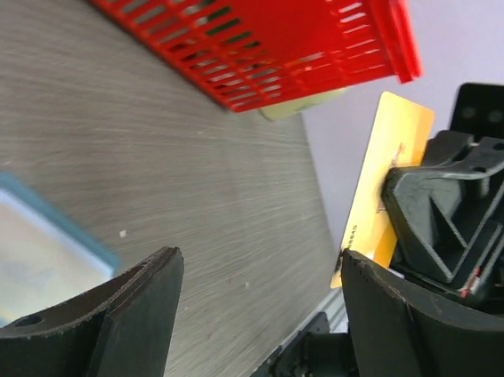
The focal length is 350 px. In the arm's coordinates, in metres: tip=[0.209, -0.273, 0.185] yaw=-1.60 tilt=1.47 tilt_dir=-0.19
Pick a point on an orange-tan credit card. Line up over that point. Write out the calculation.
Orange-tan credit card: at (403, 122)
Spot straight below the gripper: (41, 308)
Error right in the image: about 0.009 m
Error up in the image: about 0.053 m
Image right, in the arm's axes = (cos(yaw), sin(yaw)) = (cos(-1.60), sin(-1.60)) = (-0.029, -1.000)
Image up, in the arm's axes = (-sin(yaw), cos(yaw)) = (1.000, -0.029)
Move = error right * image right + error up * image up = 0.009 * (-0.029, -1.000) + 0.053 * (1.000, -0.029) = (0.053, -0.011) m
Goal = tip + move = (0.209, -0.273) + (0.053, -0.011) = (0.262, -0.284) m
Length of the move = sqrt(0.053^2 + (-0.011)^2) = 0.054 m
Lined up to begin with (within 0.02 m)? 0.054 >= 0.02, so no
